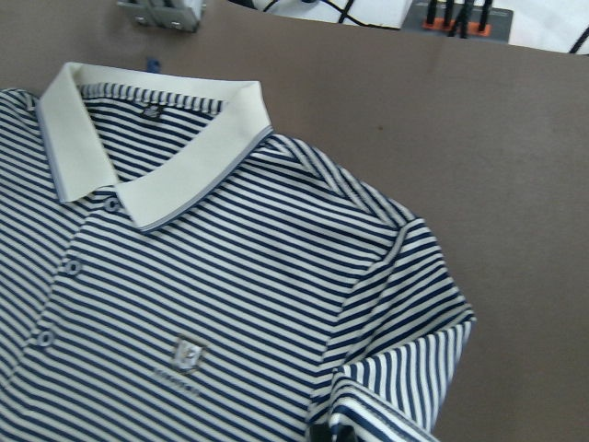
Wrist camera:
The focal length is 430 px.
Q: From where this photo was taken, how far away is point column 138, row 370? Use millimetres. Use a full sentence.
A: From where the picture was taken, point column 138, row 370 is about 262 mm away.
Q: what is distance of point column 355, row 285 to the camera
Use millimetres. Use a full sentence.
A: In this image, the depth of point column 355, row 285 is roughly 254 mm.
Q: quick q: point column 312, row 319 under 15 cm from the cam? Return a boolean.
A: False
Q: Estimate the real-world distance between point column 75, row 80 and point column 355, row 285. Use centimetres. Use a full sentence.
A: Measured in 3D, the distance from point column 75, row 80 to point column 355, row 285 is 27.2 cm.
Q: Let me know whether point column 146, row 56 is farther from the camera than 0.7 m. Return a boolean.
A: False
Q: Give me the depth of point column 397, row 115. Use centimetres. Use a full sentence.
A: From where the picture was taken, point column 397, row 115 is about 28.7 cm away.
